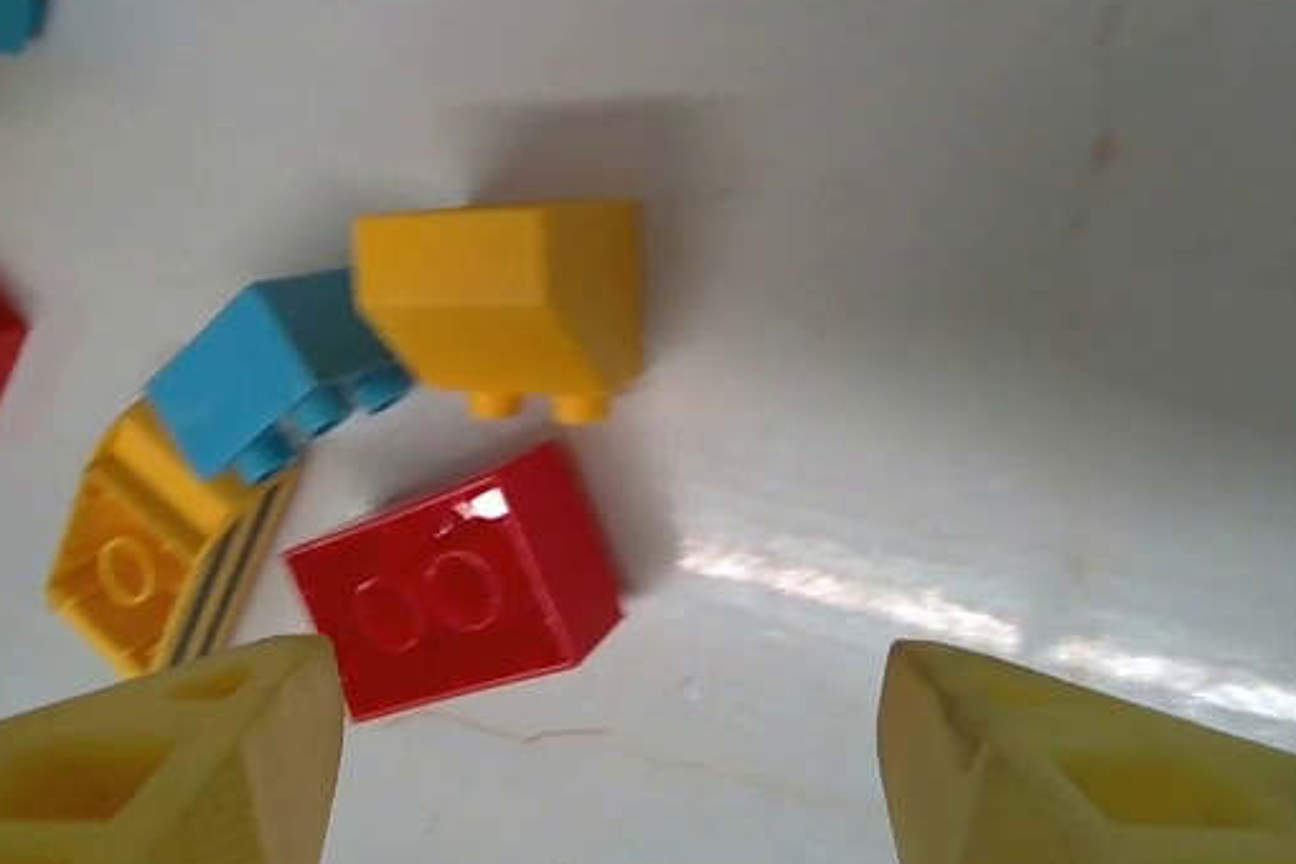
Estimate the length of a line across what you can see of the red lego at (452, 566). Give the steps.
Physical size ≈ 3.2 cm
Edges: (422, 495), (502, 685)
Apparent size = √((502 - 422)² + (685 - 495)²) = 206 px
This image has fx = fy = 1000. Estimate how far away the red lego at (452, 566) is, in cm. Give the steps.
Depth = focal length · physical size / apparent size = 1000 · 3.2 / 206 = 15.5 cm
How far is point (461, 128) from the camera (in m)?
0.168
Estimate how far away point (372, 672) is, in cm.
16.6
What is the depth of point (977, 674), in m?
0.083
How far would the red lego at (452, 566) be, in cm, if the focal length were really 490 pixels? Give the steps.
Depth = focal length · physical size / apparent size = 490 · 3.2 / 206 = 7.6 cm
